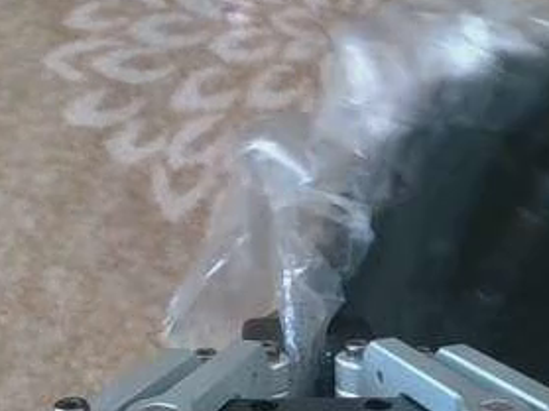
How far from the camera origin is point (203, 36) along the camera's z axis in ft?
1.935

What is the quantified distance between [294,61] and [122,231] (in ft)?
0.638

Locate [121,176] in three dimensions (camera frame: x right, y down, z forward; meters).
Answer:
(-0.101, -0.020, 0.510)

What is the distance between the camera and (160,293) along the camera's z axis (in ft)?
1.535

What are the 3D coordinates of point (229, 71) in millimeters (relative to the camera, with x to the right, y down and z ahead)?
(-34, -100, 574)

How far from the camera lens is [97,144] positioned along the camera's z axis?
0.521 m

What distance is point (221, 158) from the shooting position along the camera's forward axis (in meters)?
0.530

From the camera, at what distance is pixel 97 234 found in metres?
0.483

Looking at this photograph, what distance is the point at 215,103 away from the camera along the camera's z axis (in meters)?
0.555

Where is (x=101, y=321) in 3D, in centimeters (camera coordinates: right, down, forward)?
(-10.0, 6.7, 45.3)

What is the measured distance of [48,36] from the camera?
56.9 cm

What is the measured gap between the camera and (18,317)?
1.467 feet

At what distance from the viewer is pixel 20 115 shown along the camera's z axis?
52.6 centimetres
